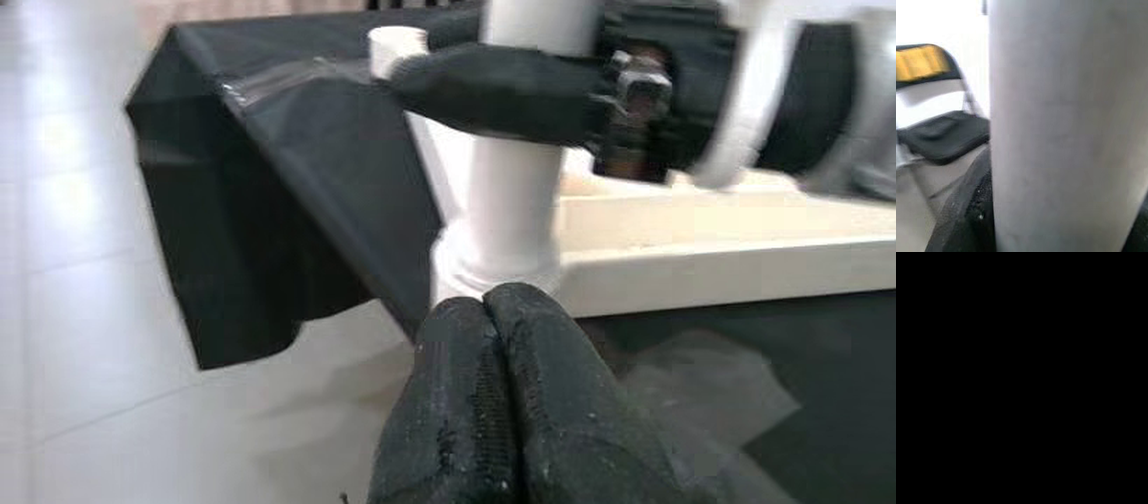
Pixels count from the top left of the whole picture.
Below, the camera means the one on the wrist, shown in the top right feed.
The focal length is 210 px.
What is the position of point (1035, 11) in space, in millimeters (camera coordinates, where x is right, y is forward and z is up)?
(3, 46, 25)

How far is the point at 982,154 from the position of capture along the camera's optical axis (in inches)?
3.17

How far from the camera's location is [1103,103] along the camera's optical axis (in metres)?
0.05

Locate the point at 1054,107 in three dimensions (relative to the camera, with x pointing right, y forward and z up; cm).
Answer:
(0.8, 5.1, 0.4)

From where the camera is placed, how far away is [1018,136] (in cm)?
5.6

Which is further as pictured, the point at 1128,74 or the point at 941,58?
the point at 941,58

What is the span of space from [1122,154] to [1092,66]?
0.078ft

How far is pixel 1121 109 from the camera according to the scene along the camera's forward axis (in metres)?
0.05

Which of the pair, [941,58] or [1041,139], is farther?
[941,58]

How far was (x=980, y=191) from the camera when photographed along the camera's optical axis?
6.2 centimetres

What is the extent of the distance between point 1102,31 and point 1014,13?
20mm

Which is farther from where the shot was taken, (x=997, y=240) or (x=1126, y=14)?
(x=997, y=240)

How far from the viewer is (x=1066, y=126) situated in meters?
0.05

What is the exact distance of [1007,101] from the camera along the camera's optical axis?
5.5 cm

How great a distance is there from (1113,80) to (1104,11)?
0.01 m

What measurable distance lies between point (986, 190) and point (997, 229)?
12 millimetres

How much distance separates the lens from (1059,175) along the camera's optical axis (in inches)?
2.21
